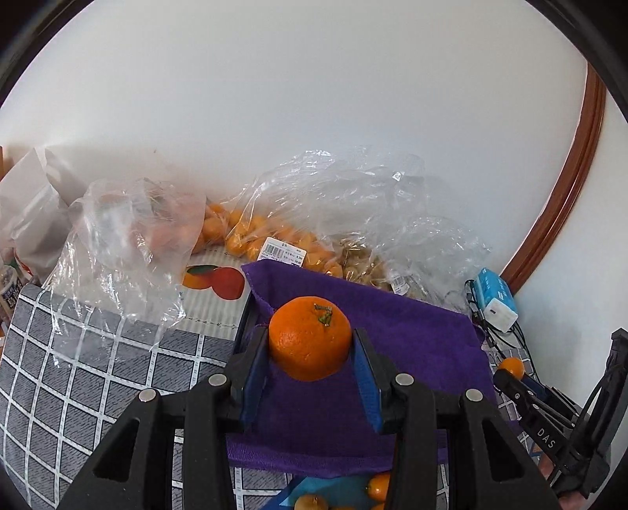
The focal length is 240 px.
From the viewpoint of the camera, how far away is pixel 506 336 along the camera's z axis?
1.293 feet

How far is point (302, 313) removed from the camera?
4.29 inches

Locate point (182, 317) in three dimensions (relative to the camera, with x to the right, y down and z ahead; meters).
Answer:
(-0.110, 0.039, 0.184)

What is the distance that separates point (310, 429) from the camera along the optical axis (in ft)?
0.586

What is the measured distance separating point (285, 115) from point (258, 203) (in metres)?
0.136

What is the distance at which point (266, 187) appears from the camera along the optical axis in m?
0.308

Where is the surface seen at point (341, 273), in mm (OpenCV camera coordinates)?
(44, 2, 339)

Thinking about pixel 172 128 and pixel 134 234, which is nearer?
pixel 134 234

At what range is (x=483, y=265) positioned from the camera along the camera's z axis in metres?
0.507

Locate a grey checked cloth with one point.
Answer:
(78, 377)

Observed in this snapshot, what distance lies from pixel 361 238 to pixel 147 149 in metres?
0.380

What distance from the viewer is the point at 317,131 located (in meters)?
0.308

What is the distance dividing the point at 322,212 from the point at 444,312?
0.769 ft

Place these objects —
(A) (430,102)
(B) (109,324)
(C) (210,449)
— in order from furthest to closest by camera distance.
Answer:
(A) (430,102), (B) (109,324), (C) (210,449)

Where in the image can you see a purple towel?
(412, 326)

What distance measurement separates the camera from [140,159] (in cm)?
29.3

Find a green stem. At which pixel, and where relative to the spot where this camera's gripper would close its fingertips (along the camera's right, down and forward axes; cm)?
[325,318], offset (0.7, -1.4, -2.2)

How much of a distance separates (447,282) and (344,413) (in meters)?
0.330

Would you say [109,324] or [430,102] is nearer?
[109,324]

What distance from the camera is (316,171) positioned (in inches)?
11.59
